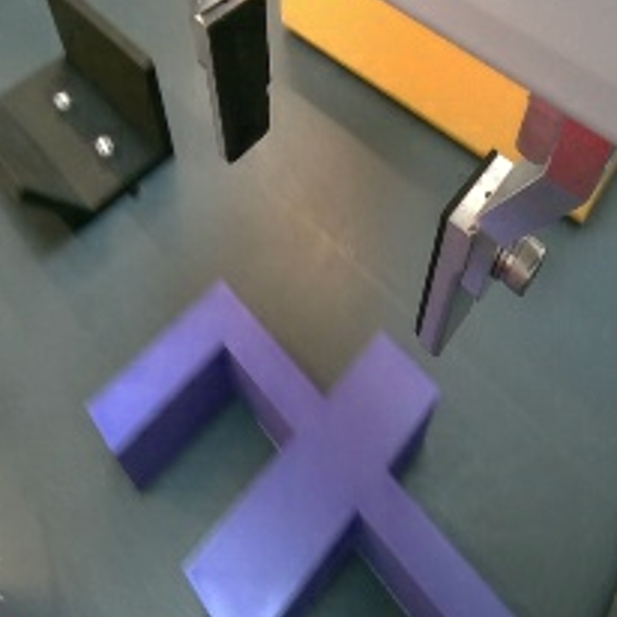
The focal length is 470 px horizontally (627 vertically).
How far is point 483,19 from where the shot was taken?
64mm

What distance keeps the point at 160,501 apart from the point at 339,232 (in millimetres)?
137

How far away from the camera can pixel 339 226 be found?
259mm

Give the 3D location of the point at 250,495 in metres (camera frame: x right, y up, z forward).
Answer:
(-0.020, -0.049, 0.162)

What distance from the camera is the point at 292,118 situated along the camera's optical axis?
302mm

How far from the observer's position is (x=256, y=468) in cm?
19.8

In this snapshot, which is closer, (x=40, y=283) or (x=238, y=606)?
(x=238, y=606)

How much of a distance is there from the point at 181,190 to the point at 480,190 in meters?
0.204

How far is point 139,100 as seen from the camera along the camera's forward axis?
269 millimetres

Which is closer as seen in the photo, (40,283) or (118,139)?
(40,283)

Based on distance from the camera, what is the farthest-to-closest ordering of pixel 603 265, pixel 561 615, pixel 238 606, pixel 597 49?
pixel 603 265, pixel 561 615, pixel 238 606, pixel 597 49

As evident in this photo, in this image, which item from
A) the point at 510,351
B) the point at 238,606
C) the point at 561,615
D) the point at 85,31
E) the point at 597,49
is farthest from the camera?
the point at 85,31

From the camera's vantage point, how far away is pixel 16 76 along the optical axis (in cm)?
33.2

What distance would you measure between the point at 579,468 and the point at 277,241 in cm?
16.4

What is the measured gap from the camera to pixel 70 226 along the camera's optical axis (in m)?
0.263

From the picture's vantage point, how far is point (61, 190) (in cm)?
25.3

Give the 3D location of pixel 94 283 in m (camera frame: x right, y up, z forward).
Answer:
(-0.113, 0.010, 0.245)

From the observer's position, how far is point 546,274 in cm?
24.1

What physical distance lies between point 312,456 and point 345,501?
1.7 cm

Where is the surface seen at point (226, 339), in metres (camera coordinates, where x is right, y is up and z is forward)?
(-0.034, -0.010, 0.191)

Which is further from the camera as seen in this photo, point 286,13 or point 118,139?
point 286,13

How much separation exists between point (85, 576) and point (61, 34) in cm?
26.7
